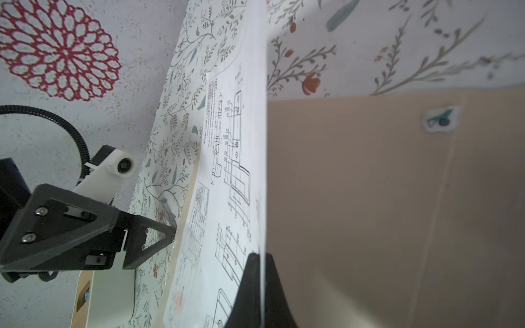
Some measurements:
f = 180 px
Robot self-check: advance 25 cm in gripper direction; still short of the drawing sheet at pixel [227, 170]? no
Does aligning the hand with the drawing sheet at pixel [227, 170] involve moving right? no
